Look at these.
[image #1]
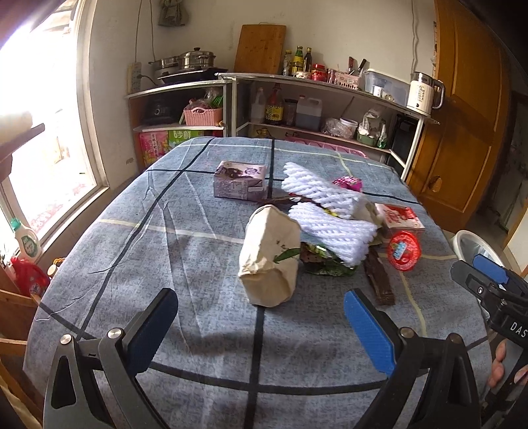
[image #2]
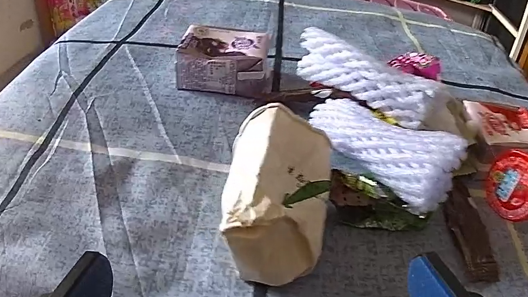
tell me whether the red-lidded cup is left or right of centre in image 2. right
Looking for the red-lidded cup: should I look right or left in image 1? right
